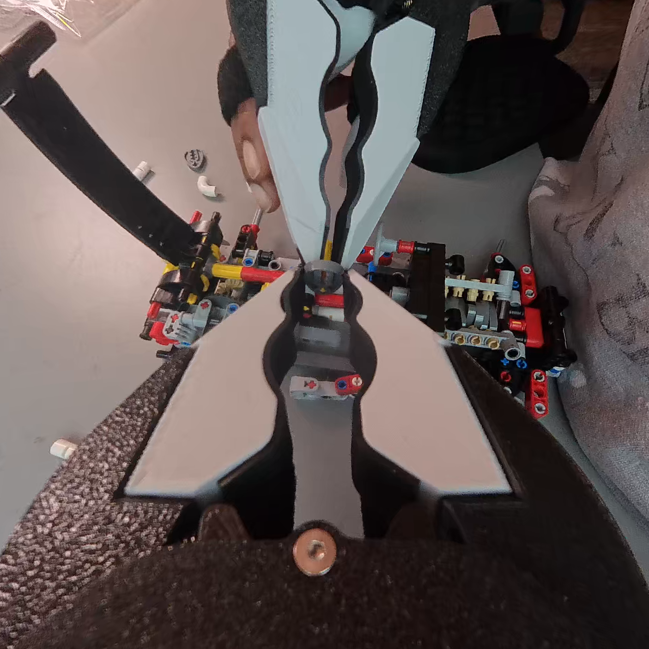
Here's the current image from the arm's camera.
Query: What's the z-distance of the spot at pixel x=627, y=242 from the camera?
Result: About 15.1 centimetres from the camera.
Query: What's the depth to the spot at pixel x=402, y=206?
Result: About 27.3 centimetres.
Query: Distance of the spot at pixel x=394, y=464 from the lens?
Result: It's roughly 6.9 centimetres from the lens.
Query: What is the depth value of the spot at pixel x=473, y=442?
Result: It's 7.2 centimetres away.
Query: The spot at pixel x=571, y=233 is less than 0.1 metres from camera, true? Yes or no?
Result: No.
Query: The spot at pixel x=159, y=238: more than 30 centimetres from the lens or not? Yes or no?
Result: No.
